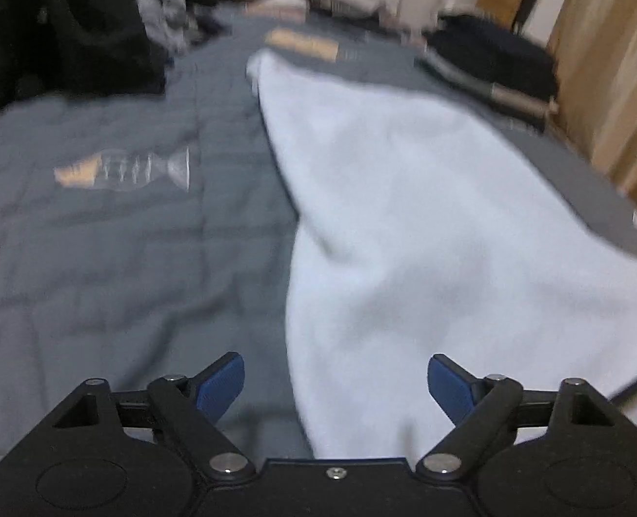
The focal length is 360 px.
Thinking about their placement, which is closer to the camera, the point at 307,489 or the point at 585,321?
the point at 307,489

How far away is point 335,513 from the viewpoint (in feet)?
0.151

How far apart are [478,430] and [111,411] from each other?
0.087m

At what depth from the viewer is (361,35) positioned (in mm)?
1094

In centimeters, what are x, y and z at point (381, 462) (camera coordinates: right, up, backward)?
(1.1, -3.8, -5.9)

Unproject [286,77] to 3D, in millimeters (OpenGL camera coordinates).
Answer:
(-48, 259, -475)

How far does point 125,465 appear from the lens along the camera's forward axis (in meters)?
0.052

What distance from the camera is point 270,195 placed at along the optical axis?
32.0 centimetres

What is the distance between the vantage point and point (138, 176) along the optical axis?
0.290 meters

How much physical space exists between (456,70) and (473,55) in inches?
2.80

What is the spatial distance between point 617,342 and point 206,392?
40.7 centimetres

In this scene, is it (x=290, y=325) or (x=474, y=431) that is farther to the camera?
(x=290, y=325)

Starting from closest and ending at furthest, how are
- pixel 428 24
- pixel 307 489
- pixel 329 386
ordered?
pixel 307 489, pixel 329 386, pixel 428 24

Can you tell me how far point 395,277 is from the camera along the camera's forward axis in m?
0.259

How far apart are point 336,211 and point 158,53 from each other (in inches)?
18.55

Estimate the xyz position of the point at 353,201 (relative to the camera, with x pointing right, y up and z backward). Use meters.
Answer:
(0.029, 0.048, -0.304)

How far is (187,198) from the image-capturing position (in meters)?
0.285

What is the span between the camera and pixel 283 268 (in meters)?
0.255

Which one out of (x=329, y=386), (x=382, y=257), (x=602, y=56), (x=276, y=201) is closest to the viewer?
(x=329, y=386)

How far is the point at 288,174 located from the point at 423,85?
2.083 ft

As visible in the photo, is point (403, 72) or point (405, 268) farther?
point (403, 72)

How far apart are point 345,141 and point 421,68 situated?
28.77 inches

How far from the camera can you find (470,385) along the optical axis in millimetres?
99
